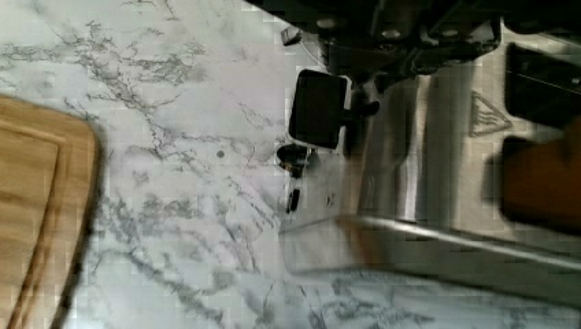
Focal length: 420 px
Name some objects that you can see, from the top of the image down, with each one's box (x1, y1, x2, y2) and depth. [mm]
wooden cutting board: [0, 96, 99, 329]; 305 mm
orange object: [503, 118, 581, 232]; 179 mm

